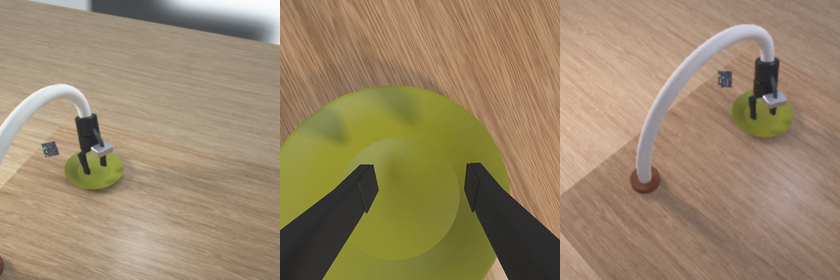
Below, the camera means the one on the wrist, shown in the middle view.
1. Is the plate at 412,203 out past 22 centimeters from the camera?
nope
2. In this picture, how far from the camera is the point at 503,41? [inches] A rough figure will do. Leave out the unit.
5
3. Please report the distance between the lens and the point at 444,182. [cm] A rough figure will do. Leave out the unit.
13
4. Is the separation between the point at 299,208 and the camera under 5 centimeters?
nope
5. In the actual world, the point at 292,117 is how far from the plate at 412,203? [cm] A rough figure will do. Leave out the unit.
14
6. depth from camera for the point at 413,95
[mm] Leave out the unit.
113
